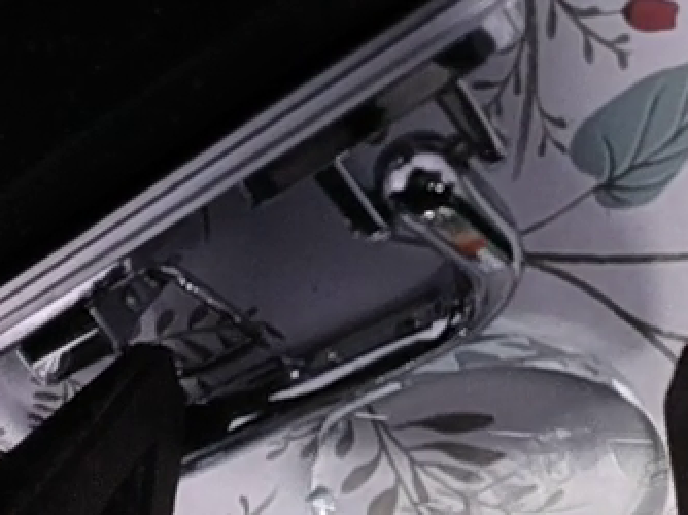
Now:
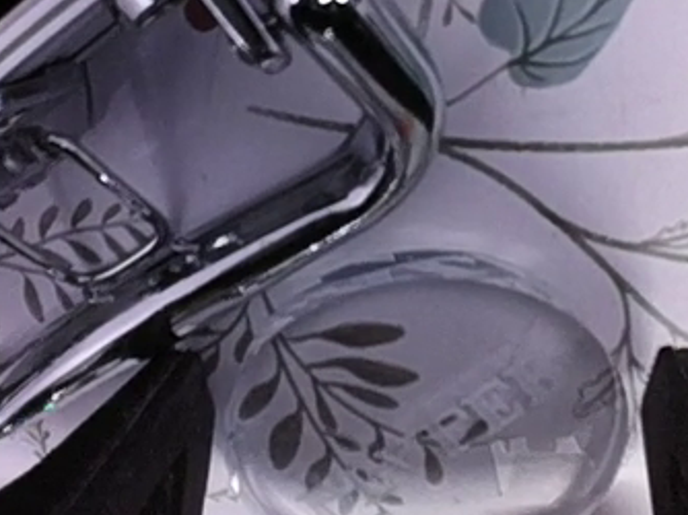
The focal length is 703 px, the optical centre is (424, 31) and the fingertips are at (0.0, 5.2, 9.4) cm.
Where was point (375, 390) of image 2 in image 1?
[466, 468]
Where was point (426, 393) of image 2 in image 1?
[510, 469]
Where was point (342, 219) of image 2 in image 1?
[425, 346]
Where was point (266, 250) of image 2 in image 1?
[361, 369]
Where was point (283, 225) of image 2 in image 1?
[375, 348]
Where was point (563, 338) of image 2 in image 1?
[632, 424]
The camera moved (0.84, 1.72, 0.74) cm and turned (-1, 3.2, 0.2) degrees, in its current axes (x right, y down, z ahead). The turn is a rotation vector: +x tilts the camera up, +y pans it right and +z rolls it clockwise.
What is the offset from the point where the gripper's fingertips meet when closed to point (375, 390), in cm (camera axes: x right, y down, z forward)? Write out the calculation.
Match in image 1: (466, 468)
Lens distortion: too large to triangulate
Depth by eye ≈ 9.7 cm
Right of the camera ≈ -0.7 cm
Down from the camera ≈ 5.4 cm
Offset = (right, down, depth) − fingertips = (-0.7, 5.4, 9.7) − (0.0, 5.2, 9.4) = (-0.7, 0.2, 0.3) cm
If I closed now, would that point be between the fingertips? yes
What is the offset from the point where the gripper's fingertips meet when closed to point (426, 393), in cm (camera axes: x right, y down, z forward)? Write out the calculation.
Match in image 1: (510, 469)
Lens distortion: too large to triangulate
Depth by eye ≈ 9.7 cm
Right of the camera ≈ 0.0 cm
Down from the camera ≈ 5.5 cm
Offset = (right, down, depth) − fingertips = (0.0, 5.5, 9.7) − (0.0, 5.2, 9.4) = (0.0, 0.3, 0.3) cm
If I closed now, would that point be between the fingertips? yes
